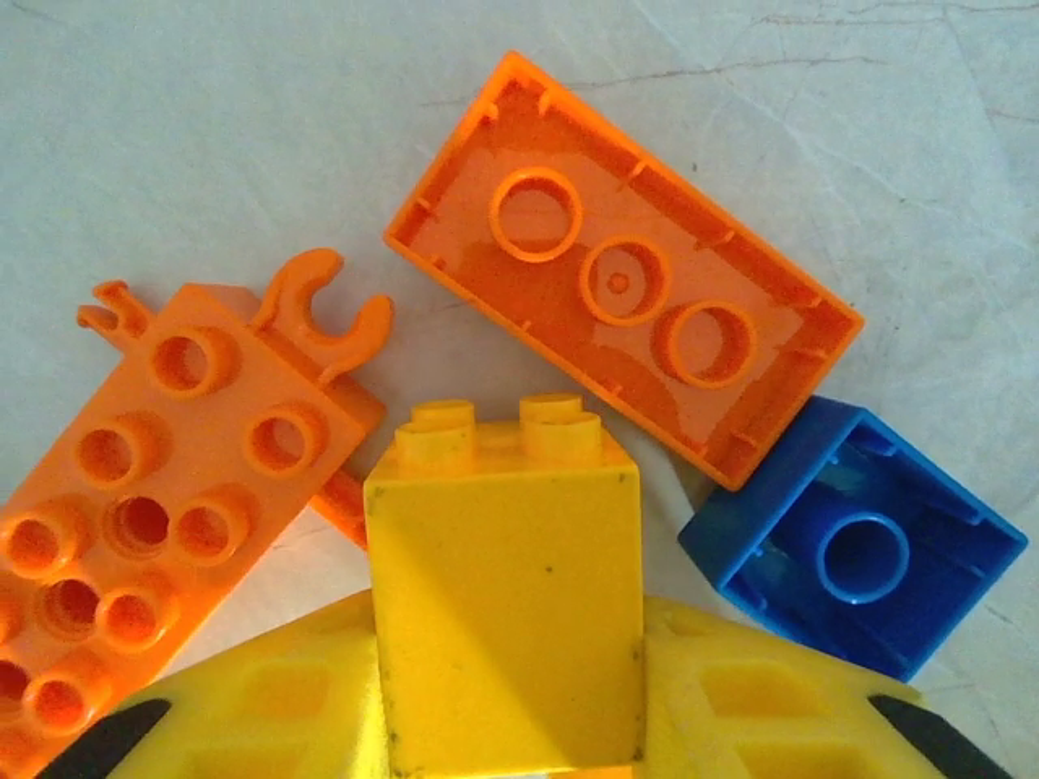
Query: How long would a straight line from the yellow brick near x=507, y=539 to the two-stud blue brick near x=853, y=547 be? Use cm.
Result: 5.5
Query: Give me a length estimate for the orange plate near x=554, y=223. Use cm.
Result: 6.3
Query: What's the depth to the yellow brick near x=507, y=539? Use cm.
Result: 7.3
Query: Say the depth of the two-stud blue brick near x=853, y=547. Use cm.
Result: 9.3
